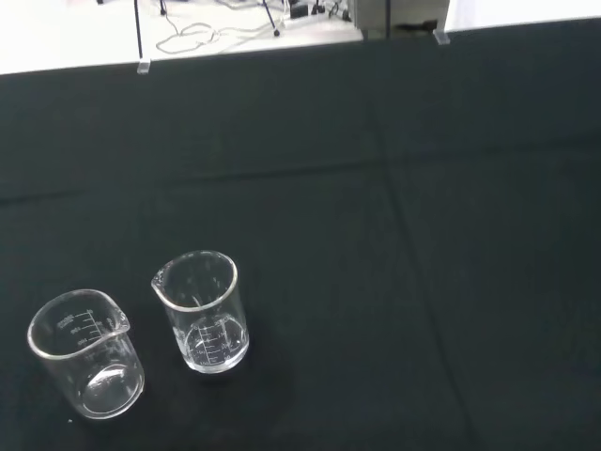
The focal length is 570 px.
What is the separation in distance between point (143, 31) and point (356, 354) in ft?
8.067

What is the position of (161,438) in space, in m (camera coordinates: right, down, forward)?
(-0.117, 0.176, 0.480)

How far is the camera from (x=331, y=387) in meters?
0.504

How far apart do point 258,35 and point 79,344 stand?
2256 millimetres

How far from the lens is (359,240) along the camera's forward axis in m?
0.633

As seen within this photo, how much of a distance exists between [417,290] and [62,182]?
468 millimetres

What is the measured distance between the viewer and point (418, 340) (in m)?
0.534

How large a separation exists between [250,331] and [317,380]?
0.084 m

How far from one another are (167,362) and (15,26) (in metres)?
2.676

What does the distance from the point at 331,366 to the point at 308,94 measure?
47.2 centimetres

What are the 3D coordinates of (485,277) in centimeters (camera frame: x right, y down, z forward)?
(18.5, 5.2, 58.4)

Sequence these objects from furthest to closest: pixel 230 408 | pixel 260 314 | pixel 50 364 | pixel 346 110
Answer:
pixel 346 110
pixel 260 314
pixel 230 408
pixel 50 364

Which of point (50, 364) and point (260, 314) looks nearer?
point (50, 364)

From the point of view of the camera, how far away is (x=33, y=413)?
1.655 ft

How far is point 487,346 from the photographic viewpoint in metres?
0.526

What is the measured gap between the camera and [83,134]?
32.13 inches

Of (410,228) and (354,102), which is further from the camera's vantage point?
(354,102)

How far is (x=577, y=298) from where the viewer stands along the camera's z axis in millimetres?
559

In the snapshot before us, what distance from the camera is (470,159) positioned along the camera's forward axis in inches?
28.51

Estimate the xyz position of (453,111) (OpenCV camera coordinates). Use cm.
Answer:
(20.9, -16.1, 80.5)

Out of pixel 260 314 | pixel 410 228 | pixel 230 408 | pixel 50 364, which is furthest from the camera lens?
pixel 410 228

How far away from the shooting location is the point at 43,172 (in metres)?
0.758

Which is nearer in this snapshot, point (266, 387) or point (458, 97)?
point (266, 387)
